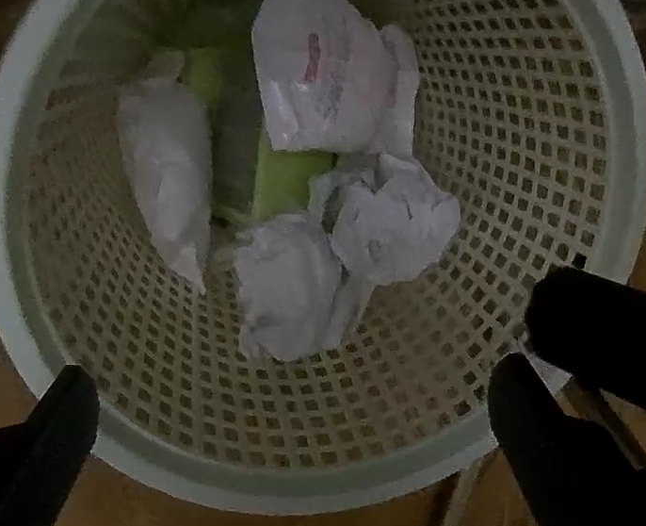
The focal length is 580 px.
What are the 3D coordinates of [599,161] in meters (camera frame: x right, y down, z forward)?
(0.121, -0.042, 0.229)

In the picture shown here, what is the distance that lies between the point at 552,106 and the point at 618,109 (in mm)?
41

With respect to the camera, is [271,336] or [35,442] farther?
[271,336]

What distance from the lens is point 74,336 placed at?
0.196 m

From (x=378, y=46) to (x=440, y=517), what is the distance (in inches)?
21.87

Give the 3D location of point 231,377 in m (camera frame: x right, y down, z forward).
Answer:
(-0.045, 0.056, 0.279)

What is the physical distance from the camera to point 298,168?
29.7cm

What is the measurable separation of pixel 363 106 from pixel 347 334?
11.8 centimetres

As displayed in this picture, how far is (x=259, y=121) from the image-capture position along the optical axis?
0.293m

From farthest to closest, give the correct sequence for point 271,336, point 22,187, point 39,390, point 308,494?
point 271,336 > point 308,494 > point 39,390 > point 22,187

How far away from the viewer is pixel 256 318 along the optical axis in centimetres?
28.4

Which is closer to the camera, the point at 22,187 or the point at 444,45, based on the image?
the point at 22,187

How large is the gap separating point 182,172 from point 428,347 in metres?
0.153

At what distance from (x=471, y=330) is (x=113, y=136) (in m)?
0.203

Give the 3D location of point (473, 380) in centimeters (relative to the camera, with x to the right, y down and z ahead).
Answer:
(7.4, 5.8, 27.4)

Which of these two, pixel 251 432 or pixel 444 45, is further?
pixel 444 45

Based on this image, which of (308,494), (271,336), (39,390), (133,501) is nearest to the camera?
(39,390)

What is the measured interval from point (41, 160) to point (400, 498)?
1.802ft

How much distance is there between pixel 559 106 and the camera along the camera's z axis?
23.8 cm

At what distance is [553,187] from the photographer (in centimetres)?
25.6

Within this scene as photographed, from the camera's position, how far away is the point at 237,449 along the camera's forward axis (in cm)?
24.1

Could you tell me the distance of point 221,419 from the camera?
0.251m

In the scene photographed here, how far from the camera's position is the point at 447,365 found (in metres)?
0.281
